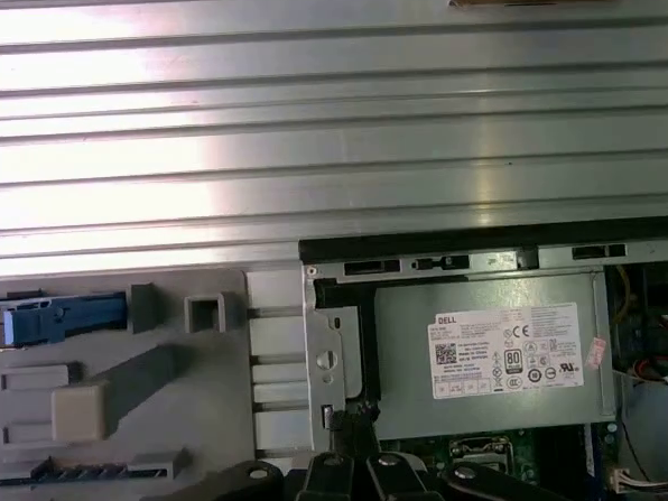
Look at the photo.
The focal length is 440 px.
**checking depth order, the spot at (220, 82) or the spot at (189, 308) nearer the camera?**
spot at (189, 308)

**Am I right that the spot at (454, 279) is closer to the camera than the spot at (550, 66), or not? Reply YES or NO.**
YES

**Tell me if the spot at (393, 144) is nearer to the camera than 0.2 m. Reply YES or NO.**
NO

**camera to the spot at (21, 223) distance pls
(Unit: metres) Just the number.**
0.368

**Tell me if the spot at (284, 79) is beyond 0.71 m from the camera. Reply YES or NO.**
NO

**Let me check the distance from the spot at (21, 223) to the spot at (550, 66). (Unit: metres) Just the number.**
0.478

